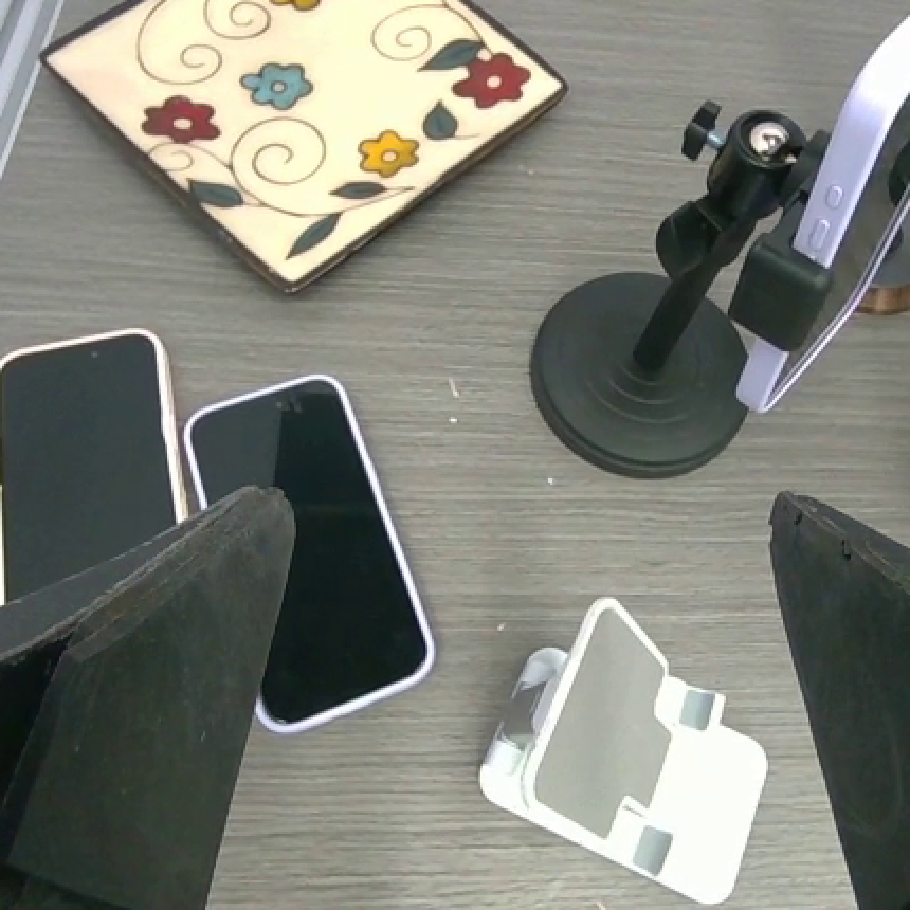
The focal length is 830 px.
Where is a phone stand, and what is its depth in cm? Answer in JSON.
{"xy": [614, 756], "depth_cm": 26.8}
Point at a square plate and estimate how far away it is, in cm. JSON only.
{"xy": [303, 83], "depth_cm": 46.7}
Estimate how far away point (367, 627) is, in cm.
34.7
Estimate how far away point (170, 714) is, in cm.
10.1
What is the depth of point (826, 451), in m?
0.419
